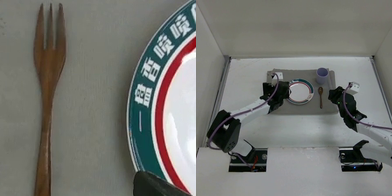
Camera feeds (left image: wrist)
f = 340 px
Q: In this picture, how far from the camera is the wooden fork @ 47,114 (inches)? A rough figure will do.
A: 10 in
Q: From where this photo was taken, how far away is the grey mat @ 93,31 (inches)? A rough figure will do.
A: 10 in
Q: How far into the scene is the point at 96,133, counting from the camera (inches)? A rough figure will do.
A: 10 in
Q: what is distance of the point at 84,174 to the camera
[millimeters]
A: 238 mm
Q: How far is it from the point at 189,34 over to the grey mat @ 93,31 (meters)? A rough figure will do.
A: 0.07 m
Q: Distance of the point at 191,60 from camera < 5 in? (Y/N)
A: N
